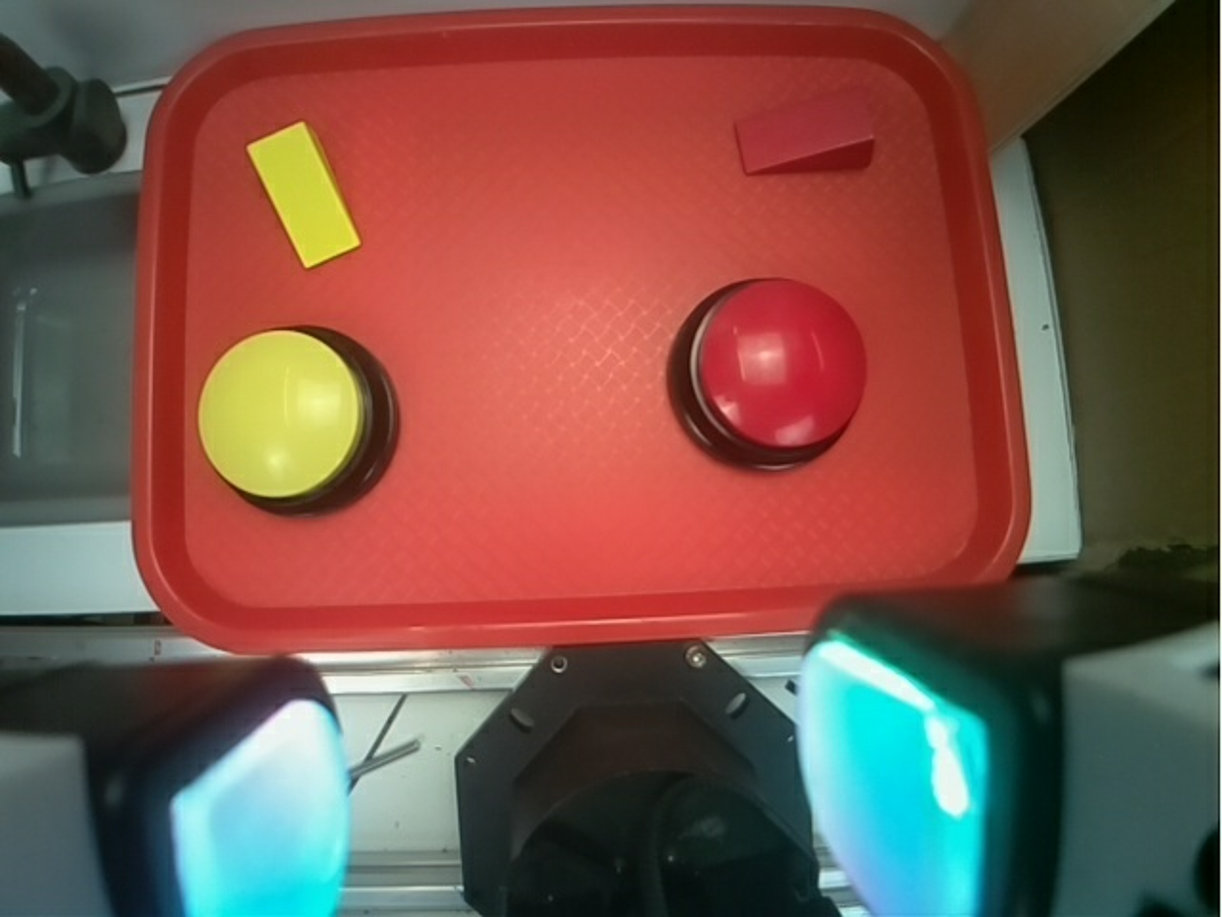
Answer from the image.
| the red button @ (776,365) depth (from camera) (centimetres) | 27.2 |
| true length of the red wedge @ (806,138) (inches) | 2.5 |
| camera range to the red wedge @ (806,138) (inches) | 11.9 |
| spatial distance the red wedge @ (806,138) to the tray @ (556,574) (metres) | 0.245 |
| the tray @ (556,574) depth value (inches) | 11.6 |
